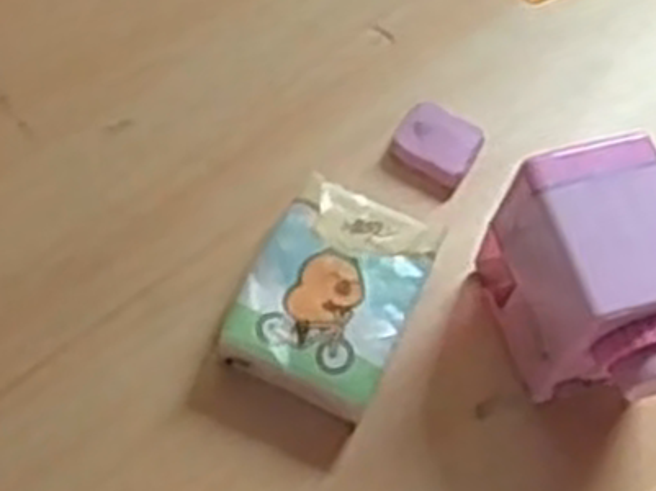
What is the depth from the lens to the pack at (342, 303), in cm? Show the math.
Edge pixels: (375, 201), (285, 390)
Actual size across the line of sight ≈ 7.2 cm
Size in pixels = √((375 − 285)² + (390 − 201)²) = 209 px
Focal length ≈ 1290 px
Depth = focal length × actual size ÷ size in pixels = 1290 × 7.2 ÷ 209 = 44.4 cm
